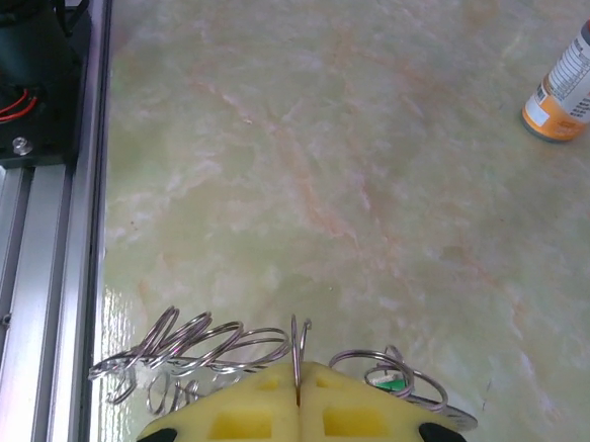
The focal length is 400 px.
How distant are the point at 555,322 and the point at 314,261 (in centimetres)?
16.7

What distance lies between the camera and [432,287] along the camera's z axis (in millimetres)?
270

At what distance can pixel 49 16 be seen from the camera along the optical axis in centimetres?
28.6

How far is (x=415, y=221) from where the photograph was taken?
0.980 feet

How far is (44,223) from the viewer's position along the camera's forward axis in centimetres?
27.4

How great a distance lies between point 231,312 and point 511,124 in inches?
12.03

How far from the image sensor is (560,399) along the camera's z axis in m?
0.24

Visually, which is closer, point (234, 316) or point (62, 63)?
point (234, 316)

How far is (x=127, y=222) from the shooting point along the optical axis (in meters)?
0.28

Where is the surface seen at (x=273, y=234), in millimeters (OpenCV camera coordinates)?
(-15, 10, 282)

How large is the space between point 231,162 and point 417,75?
0.701ft

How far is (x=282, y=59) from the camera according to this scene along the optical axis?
390 mm

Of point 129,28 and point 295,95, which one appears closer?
point 295,95

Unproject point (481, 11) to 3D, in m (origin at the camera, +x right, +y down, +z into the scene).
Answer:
(0.220, -0.248, 0.469)

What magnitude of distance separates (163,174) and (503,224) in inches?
10.42

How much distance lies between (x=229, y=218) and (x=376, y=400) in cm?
22.6

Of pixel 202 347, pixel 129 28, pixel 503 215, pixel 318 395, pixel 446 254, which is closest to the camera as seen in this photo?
pixel 318 395

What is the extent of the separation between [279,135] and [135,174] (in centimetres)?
12.0

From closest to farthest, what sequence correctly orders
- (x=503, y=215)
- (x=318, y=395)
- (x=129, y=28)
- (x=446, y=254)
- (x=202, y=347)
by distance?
(x=318, y=395), (x=202, y=347), (x=446, y=254), (x=503, y=215), (x=129, y=28)

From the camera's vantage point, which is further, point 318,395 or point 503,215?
point 503,215

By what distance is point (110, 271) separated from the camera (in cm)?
25.6

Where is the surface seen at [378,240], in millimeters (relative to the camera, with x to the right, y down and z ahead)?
(61, 14, 286)

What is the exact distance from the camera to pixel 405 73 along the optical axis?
0.40m
